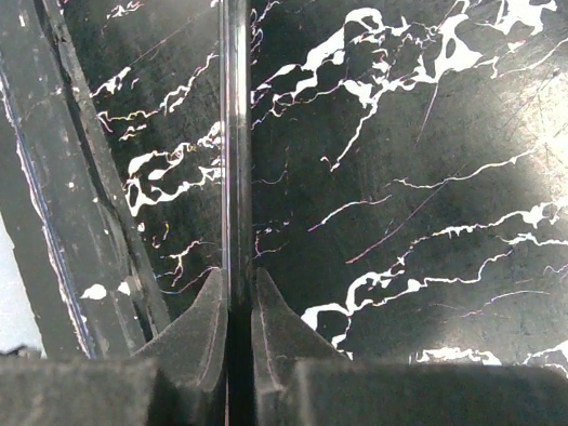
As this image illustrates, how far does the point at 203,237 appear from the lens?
323 millimetres

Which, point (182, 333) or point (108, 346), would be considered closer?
point (182, 333)

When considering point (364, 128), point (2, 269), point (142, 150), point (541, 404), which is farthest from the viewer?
point (2, 269)

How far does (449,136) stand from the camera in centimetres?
25.1

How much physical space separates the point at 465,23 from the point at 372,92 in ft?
0.183

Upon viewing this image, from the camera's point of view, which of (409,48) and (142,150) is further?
(142,150)

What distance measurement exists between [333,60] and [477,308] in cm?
15.8

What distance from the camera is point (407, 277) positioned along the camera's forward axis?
267 mm

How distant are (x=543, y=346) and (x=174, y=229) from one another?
0.233m

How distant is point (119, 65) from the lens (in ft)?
1.116

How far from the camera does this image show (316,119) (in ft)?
0.921

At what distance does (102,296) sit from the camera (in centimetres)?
37.1

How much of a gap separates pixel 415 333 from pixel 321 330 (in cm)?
5.6

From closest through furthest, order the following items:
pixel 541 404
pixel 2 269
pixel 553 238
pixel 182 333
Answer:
pixel 541 404 < pixel 182 333 < pixel 553 238 < pixel 2 269

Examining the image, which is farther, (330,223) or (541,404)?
(330,223)

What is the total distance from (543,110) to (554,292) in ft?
0.290

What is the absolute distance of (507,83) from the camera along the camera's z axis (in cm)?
23.8

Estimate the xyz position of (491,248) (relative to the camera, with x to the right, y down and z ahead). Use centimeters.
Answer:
(10.6, 1.8, 24.8)

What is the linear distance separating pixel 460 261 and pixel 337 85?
11.8 cm

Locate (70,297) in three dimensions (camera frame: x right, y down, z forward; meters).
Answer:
(-0.182, 0.072, 0.386)

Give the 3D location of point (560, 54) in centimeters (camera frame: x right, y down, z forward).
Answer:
(12.9, -7.4, 22.8)

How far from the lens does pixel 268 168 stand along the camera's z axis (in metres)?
0.297

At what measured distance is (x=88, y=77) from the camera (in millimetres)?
355
